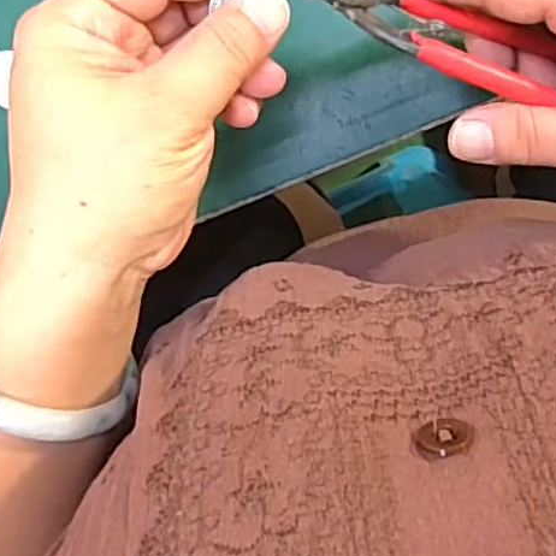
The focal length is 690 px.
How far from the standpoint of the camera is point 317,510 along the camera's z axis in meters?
0.155

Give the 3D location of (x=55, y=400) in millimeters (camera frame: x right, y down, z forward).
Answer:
(-68, 37, 225)

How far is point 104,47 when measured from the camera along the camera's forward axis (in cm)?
20.1

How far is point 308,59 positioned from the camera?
287 millimetres

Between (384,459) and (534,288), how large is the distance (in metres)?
0.071

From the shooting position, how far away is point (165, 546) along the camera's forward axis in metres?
0.162

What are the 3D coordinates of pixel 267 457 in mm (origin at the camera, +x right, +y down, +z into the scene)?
(-2, 41, 167)

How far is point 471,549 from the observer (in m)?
0.147

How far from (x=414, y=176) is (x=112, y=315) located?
67.1 centimetres

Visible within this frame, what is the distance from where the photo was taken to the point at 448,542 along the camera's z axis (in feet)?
0.484

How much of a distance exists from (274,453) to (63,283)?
8.2 cm

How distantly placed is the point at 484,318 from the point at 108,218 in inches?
4.25

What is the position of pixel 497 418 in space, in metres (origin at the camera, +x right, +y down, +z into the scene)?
(0.052, 0.033, 0.165)

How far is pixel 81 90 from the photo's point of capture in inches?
7.55

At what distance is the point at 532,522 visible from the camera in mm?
149

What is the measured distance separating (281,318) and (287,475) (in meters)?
0.057

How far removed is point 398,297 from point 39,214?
4.25 inches

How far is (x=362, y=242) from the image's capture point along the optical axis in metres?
0.344
